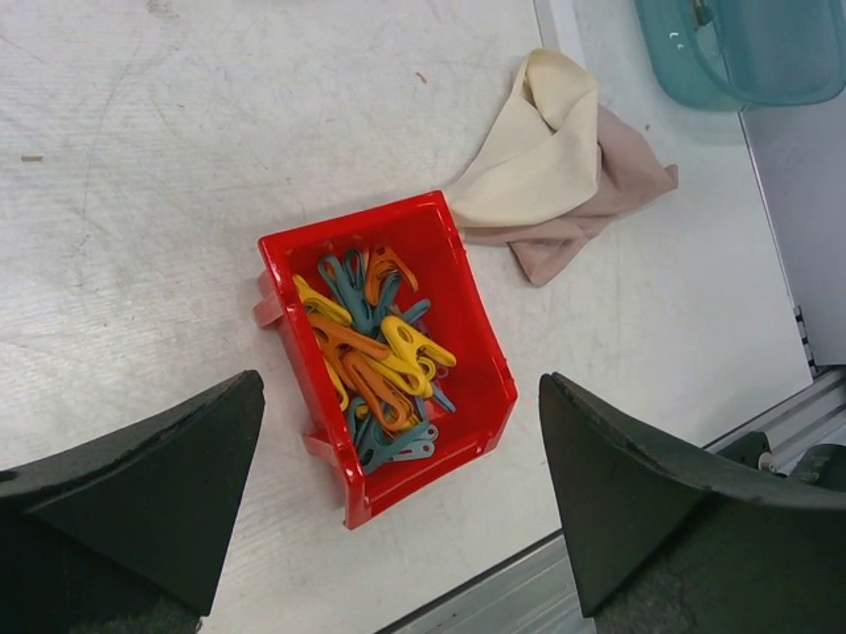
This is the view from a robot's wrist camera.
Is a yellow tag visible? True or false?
false
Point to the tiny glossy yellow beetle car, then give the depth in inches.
The camera can't see the tiny glossy yellow beetle car from here.
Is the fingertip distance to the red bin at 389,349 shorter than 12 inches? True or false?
true
